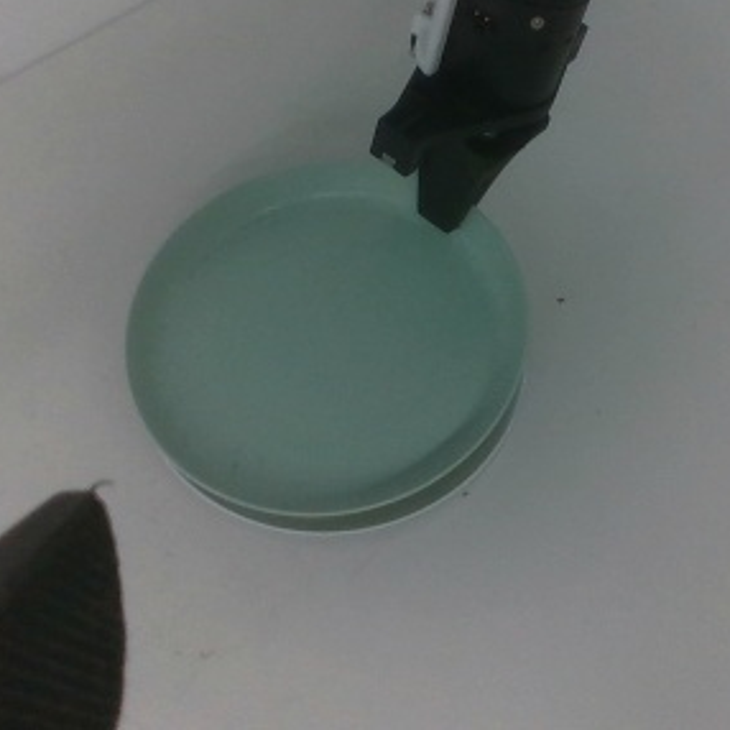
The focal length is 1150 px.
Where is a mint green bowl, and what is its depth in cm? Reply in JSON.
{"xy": [325, 335], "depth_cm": 58.1}
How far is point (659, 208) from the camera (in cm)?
63.3
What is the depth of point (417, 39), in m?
0.488
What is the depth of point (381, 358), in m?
0.574
